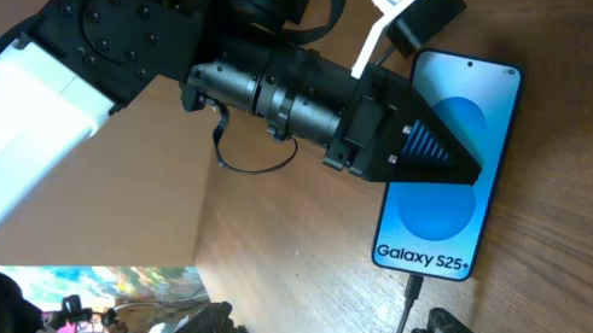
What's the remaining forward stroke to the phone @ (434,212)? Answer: 177 millimetres
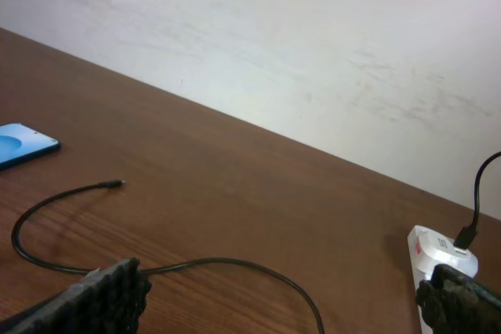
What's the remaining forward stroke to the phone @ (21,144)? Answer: 262 millimetres
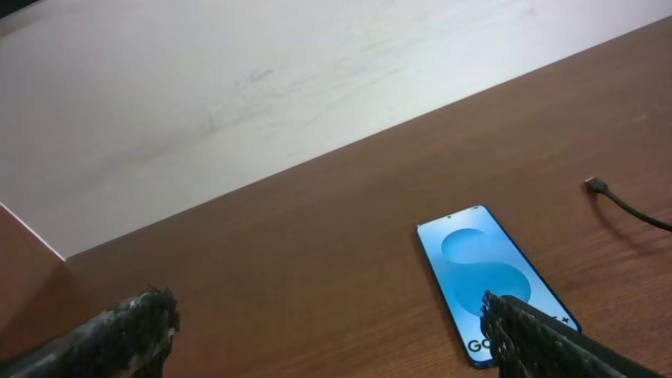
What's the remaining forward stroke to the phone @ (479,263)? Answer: 167 millimetres
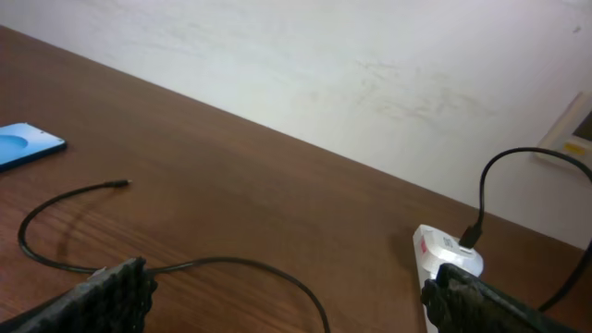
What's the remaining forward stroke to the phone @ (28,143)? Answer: 262 millimetres
